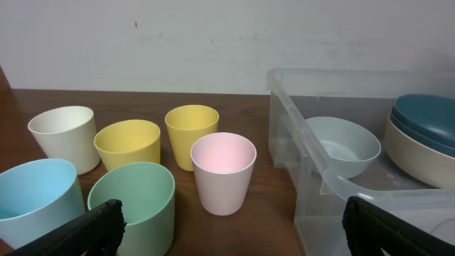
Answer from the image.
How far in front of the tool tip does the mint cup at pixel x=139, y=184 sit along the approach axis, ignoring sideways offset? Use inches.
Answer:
5 in
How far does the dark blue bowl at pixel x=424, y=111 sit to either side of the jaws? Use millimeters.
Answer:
right: 282 mm
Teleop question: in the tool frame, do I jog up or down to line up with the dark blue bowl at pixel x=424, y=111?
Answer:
down
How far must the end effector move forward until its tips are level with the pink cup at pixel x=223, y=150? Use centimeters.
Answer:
19 cm
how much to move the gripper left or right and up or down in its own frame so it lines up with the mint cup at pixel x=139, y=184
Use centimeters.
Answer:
left: 10 cm, then down: 9 cm
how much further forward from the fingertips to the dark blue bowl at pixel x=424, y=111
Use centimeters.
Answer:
24 cm
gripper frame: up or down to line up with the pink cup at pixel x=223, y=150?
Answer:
down
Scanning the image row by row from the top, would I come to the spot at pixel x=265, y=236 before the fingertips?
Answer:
no
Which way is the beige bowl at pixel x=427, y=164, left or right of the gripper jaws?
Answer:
right
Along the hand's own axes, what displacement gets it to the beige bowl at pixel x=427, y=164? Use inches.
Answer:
right: 10 in, then down: 4 in, then forward: 7 in
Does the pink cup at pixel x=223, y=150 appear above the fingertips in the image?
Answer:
yes
